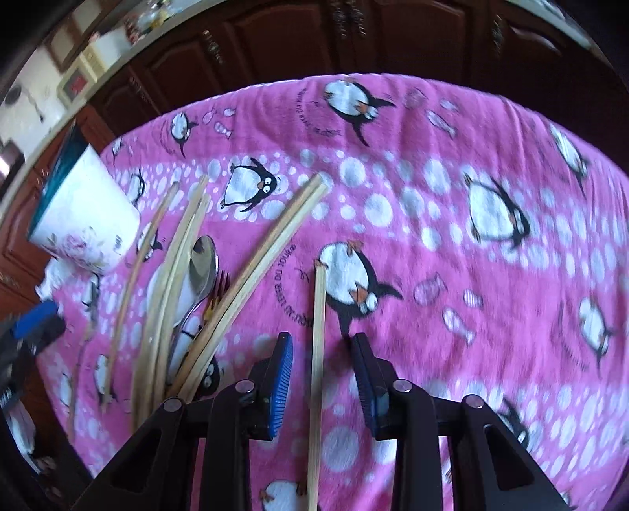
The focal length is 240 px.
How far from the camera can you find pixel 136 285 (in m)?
0.173

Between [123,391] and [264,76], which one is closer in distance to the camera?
[123,391]

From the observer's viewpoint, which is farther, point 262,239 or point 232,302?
point 262,239

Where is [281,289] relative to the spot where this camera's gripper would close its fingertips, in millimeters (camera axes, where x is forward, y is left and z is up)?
(15, 22, 30)

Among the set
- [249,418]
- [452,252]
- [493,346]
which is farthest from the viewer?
[452,252]

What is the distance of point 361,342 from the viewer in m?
0.110

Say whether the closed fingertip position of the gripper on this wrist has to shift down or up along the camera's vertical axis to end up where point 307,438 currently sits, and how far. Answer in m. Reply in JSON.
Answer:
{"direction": "down", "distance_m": 0.045}

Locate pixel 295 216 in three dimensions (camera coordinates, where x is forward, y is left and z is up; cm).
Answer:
(15.4, 1.4, 4.1)

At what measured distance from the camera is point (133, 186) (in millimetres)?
238

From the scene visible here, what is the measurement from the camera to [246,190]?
183mm

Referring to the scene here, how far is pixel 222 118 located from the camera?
0.184 meters

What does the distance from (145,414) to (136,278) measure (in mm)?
122

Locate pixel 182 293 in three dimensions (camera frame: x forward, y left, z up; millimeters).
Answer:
(156, 97, -10)

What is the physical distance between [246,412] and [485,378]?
11.5 cm

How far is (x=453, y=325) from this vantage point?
114 mm

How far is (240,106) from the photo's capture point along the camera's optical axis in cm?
17.6

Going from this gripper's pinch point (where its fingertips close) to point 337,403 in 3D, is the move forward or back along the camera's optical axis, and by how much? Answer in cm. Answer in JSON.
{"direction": "back", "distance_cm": 1.9}

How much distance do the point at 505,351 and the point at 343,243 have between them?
11.7 centimetres

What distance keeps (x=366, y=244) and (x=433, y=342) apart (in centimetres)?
6.9

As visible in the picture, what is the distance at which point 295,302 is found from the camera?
13.8cm

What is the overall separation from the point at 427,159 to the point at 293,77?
0.720m

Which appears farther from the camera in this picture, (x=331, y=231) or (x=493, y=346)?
(x=331, y=231)

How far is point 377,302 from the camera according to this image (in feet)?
0.422

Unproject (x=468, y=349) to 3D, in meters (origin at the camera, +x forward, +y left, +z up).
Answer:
(0.106, -0.080, -0.037)

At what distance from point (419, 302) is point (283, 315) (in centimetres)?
7.6

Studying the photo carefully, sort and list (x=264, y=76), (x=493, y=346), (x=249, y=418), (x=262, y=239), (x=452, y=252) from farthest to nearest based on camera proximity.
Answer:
(x=264, y=76), (x=262, y=239), (x=452, y=252), (x=493, y=346), (x=249, y=418)

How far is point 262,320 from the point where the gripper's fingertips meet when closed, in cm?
3.6
